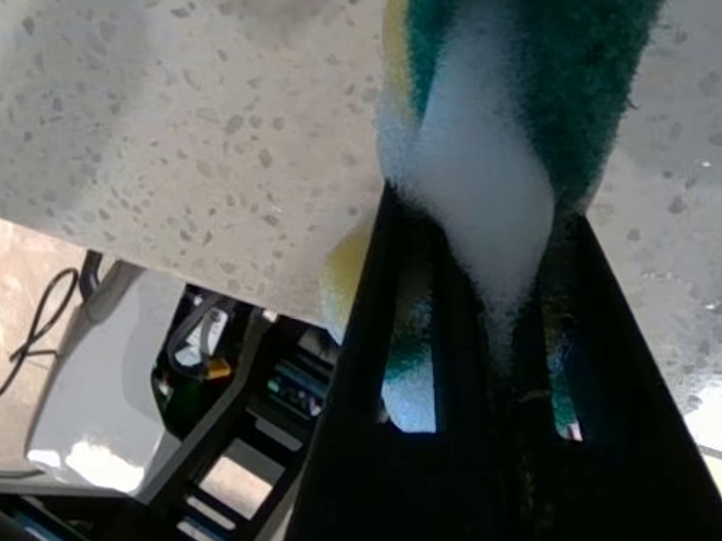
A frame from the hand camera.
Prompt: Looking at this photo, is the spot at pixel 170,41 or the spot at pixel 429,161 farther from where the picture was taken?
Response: the spot at pixel 170,41

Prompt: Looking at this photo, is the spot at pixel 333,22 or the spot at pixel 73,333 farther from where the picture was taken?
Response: the spot at pixel 73,333

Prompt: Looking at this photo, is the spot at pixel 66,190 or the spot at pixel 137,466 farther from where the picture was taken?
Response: the spot at pixel 137,466

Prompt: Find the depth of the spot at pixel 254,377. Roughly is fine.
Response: about 102 cm

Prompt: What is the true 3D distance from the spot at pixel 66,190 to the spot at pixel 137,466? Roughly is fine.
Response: about 96 cm

